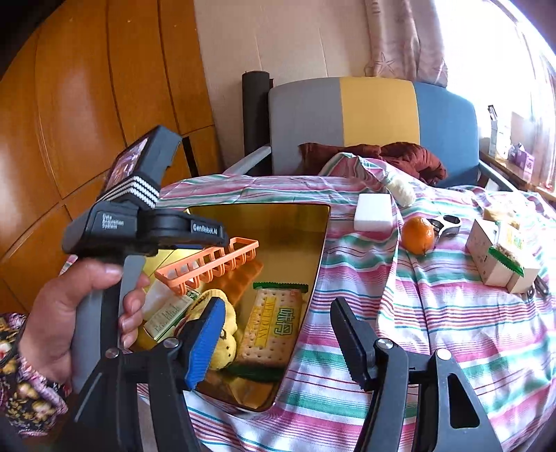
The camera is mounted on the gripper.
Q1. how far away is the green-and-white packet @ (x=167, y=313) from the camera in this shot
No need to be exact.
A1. 195 millimetres.

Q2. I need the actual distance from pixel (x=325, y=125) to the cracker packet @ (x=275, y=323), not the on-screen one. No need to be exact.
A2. 978 millimetres.

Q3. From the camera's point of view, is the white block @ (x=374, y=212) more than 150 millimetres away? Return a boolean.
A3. True

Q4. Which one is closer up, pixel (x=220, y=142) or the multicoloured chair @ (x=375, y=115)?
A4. The multicoloured chair @ (x=375, y=115).

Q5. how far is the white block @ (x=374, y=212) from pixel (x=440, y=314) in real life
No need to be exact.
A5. 178 millimetres.

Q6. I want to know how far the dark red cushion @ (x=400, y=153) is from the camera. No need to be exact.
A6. 672 millimetres.

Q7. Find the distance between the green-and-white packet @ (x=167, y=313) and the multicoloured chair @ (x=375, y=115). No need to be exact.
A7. 1053 millimetres.

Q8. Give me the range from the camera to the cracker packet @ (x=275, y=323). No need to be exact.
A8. 187 millimetres.

